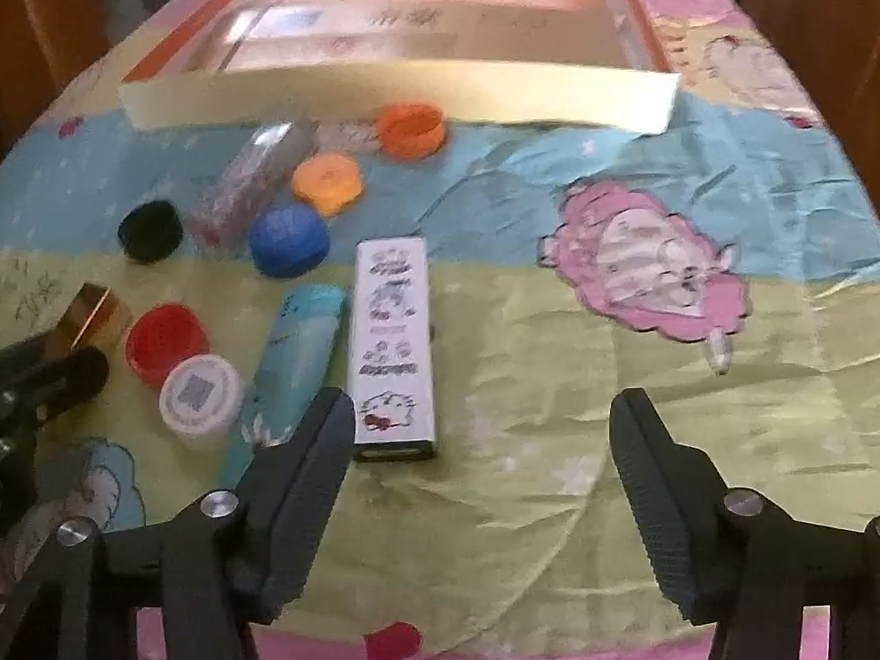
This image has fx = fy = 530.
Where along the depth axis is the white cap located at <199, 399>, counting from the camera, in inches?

Around 5.6 inches.

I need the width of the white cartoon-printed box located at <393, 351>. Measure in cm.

Around 2.5 centimeters.

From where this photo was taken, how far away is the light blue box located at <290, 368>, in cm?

Around 15.2 centimeters.

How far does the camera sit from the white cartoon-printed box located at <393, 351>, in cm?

Around 15.6 centimeters.

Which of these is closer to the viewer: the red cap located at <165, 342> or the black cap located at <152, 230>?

The red cap.

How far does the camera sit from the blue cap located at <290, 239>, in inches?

Around 7.2 inches.

